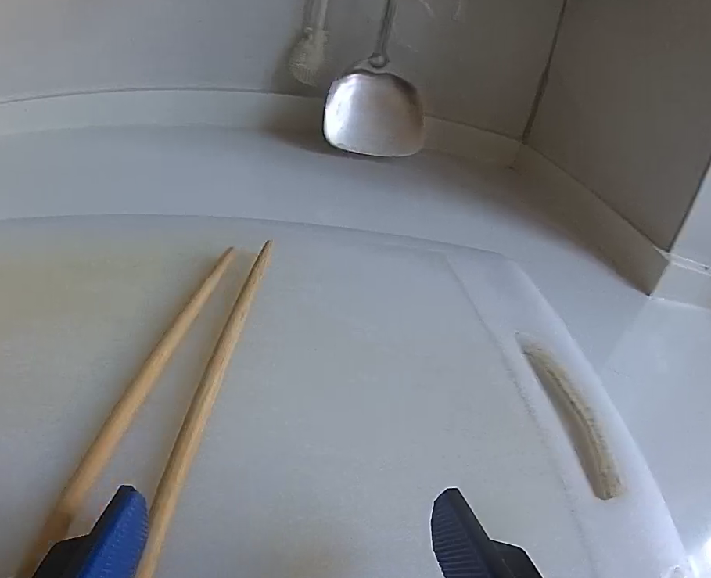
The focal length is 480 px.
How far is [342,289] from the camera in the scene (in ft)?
0.755

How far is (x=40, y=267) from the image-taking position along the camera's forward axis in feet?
0.650

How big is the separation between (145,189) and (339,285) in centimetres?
16.9

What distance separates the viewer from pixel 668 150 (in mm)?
364

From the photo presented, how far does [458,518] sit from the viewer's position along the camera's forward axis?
9.3 cm

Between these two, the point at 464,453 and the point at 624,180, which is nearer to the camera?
the point at 464,453

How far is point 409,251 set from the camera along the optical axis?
11.04 inches

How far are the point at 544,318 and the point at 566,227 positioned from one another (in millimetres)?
230

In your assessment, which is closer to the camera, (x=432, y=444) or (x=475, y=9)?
(x=432, y=444)

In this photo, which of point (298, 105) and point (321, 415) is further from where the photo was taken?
point (298, 105)

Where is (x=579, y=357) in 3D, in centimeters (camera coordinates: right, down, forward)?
(12.1, 3.1, 23.7)

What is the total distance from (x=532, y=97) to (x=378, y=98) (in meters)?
0.239

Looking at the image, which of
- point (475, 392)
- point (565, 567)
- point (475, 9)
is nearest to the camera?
point (565, 567)

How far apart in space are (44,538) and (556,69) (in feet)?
2.053

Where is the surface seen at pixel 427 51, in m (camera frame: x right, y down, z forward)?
(0.085, -0.266, 0.485)

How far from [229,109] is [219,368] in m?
0.379

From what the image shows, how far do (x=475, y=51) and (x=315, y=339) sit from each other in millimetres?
452

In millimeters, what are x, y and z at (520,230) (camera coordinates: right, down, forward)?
(141, -54, 394)

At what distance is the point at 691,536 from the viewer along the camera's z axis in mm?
160

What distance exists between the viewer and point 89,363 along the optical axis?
155mm

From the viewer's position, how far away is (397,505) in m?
0.137

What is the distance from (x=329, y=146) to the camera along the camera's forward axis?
1.513 feet

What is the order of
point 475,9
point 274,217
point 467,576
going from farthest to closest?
1. point 475,9
2. point 274,217
3. point 467,576
